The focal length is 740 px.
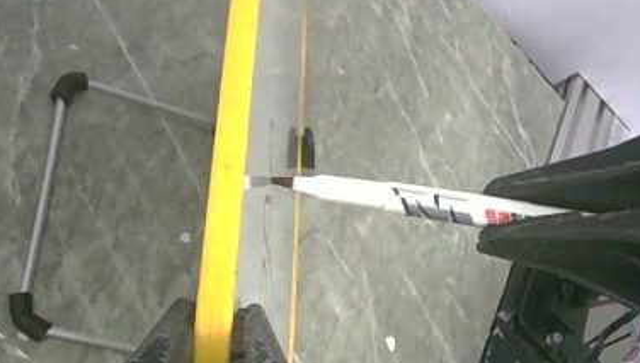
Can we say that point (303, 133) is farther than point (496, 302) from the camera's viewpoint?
No

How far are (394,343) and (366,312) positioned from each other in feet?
0.093

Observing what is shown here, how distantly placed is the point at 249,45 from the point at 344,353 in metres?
0.335

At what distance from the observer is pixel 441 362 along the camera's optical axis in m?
0.512

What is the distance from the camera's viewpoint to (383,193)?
0.767 feet

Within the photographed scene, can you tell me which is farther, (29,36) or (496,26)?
(496,26)

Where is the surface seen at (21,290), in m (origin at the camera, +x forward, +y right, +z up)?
(0.340, -0.145, -0.053)

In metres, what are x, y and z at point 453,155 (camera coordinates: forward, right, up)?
(0.634, 0.110, 0.020)

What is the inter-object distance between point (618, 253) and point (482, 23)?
22.80 inches

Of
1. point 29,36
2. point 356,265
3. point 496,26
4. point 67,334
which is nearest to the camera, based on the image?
point 67,334

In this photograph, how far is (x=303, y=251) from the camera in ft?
1.556

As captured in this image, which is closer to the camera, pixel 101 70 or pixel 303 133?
pixel 101 70

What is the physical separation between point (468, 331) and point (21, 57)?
35.9 centimetres

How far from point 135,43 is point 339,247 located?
0.616 ft

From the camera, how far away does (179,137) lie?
0.448 meters

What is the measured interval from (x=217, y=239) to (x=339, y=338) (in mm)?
344

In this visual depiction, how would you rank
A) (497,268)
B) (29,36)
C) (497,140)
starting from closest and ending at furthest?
1. (29,36)
2. (497,268)
3. (497,140)

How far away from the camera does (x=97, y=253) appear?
1.235 ft

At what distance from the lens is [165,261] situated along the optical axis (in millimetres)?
402

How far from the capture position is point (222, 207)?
13.5cm

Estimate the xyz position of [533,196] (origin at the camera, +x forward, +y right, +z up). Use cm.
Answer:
(23.9, 6.7, -0.5)

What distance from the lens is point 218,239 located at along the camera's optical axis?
0.130 m

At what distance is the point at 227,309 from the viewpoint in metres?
0.123
